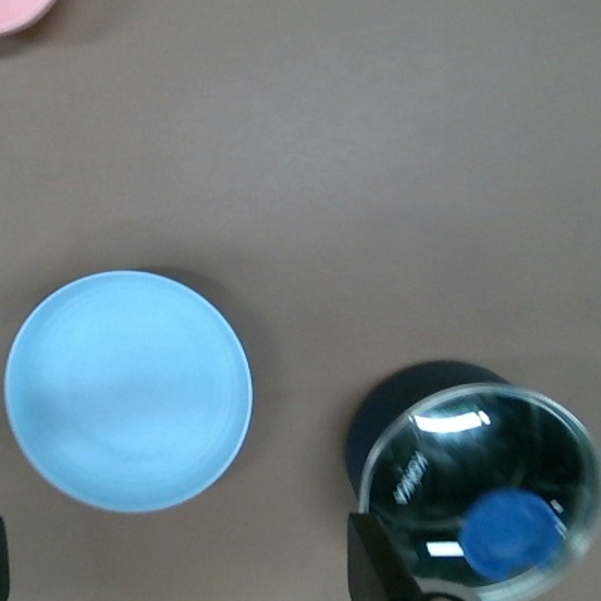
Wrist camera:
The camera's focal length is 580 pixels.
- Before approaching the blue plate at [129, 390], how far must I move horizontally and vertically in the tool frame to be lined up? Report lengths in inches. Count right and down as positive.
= [-2.3, 1.6]
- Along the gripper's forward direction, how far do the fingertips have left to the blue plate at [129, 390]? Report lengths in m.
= 0.316
